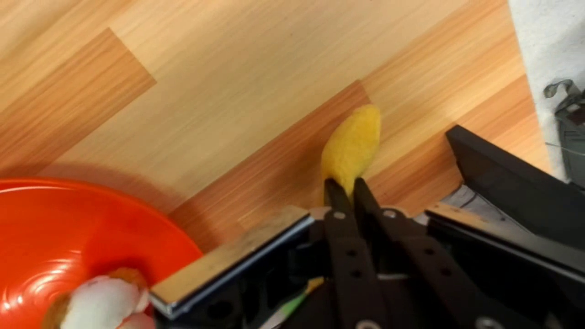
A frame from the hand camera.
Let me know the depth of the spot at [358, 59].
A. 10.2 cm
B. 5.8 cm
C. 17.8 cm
C. 17.8 cm
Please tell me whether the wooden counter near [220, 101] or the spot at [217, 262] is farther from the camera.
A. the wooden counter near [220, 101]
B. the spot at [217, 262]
A. the wooden counter near [220, 101]
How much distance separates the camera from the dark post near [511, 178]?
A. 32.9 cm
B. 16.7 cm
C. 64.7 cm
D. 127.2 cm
B. 16.7 cm
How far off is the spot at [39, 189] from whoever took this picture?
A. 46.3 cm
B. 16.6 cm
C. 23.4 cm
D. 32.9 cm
B. 16.6 cm
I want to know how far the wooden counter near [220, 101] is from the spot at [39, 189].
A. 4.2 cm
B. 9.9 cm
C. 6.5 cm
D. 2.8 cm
B. 9.9 cm
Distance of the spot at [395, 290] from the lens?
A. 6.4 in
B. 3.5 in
B. 3.5 in
